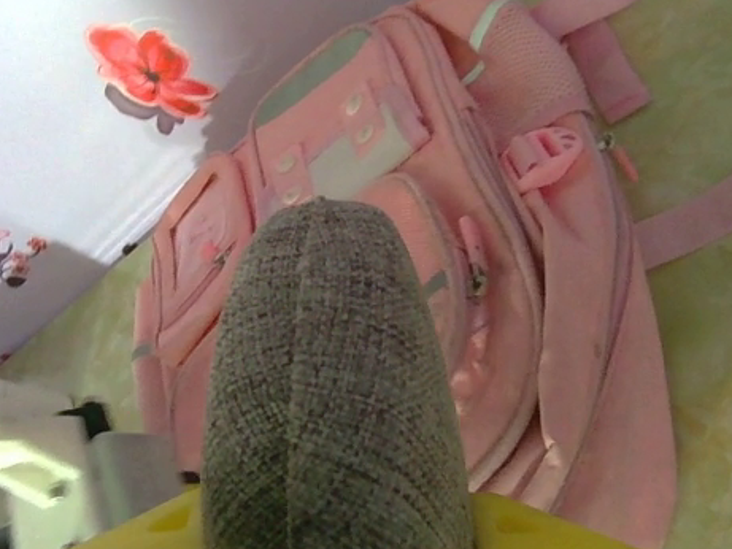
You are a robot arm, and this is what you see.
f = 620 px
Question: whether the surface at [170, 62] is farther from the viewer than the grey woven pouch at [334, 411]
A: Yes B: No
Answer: A

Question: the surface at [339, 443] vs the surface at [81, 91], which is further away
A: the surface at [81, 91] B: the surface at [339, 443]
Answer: A

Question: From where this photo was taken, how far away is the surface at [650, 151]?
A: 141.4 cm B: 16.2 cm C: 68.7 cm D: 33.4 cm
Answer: D

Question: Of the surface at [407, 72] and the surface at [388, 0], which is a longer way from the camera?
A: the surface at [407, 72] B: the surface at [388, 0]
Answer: B

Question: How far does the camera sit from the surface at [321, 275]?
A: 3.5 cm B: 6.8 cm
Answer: B

